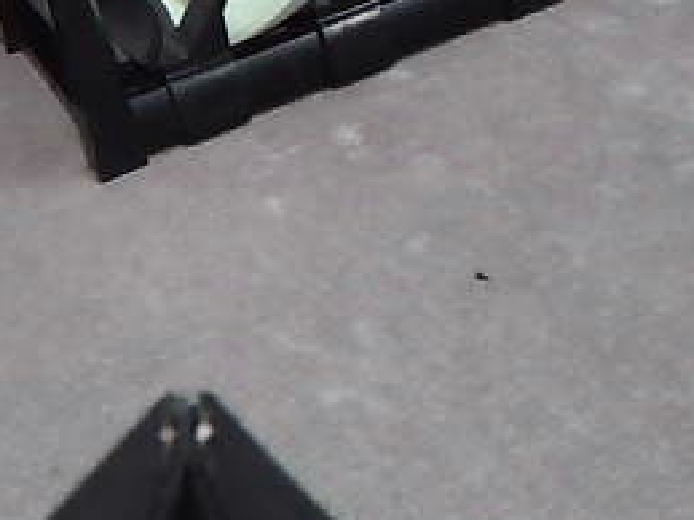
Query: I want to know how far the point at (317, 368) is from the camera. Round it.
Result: 0.30 m
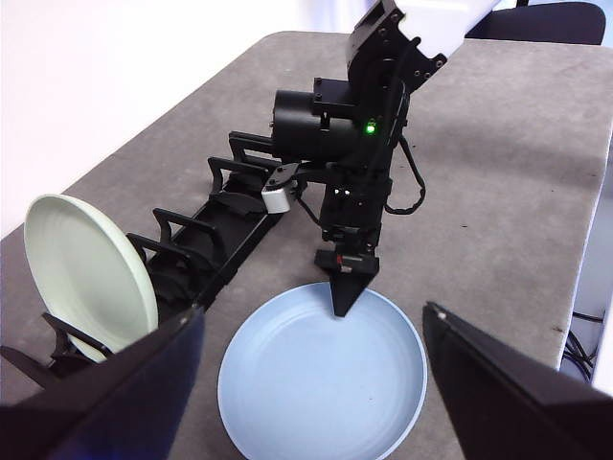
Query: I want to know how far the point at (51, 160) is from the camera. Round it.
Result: 0.75 m
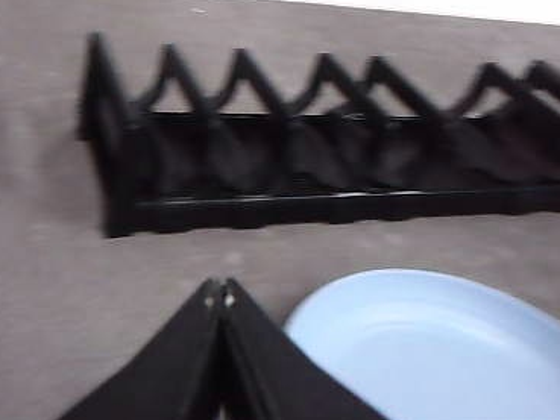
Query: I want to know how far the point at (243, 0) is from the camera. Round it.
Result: 0.79 m
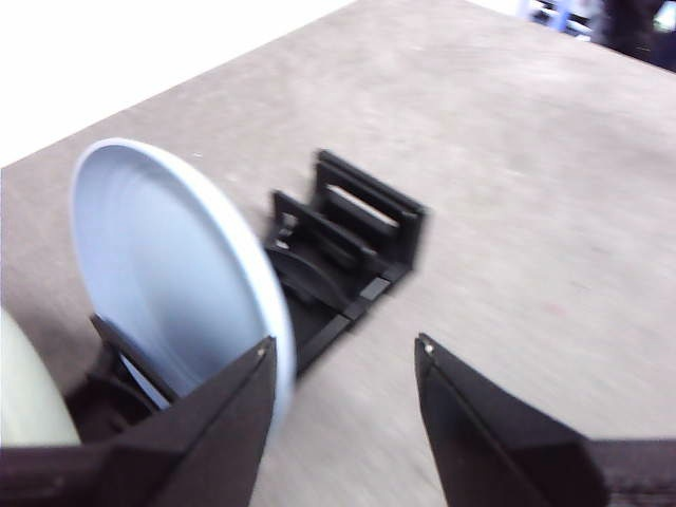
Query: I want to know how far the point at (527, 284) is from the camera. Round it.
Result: 0.43 m
